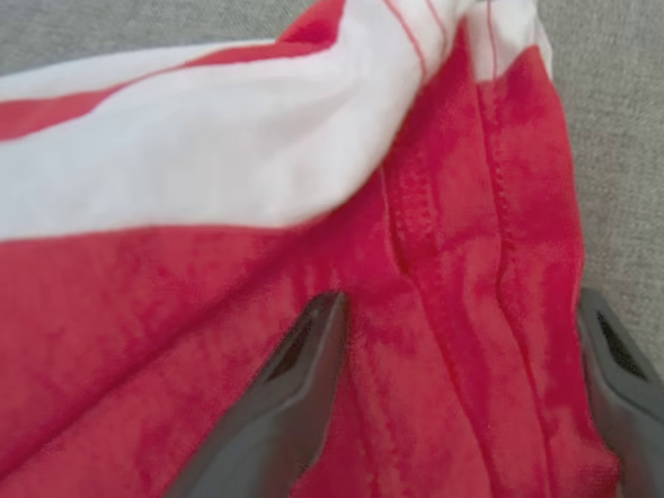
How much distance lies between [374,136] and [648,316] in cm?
5.8

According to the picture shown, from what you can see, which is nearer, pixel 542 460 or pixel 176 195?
pixel 542 460

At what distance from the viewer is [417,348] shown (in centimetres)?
9.5

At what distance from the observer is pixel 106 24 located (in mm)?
155

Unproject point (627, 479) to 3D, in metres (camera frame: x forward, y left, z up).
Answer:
(0.069, -0.041, -0.032)

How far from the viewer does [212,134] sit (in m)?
0.102

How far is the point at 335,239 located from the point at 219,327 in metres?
0.026

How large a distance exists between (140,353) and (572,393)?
7.3 centimetres

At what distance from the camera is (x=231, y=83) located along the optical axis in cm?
10.4

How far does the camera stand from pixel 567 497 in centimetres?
7.8

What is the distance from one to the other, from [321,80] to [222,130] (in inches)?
0.73

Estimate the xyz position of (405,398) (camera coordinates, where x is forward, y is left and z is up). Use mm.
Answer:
(92, -12, -25)

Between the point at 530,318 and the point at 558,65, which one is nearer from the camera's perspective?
the point at 530,318

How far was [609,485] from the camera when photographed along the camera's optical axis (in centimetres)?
7.6

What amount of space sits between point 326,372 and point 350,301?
0.053ft

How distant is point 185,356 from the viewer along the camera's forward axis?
10.5 centimetres

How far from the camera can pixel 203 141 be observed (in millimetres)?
102

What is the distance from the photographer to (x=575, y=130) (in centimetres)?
10.7

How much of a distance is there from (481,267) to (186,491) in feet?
0.187

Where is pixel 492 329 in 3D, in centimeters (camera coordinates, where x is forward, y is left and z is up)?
(9.2, -2.7, -1.4)
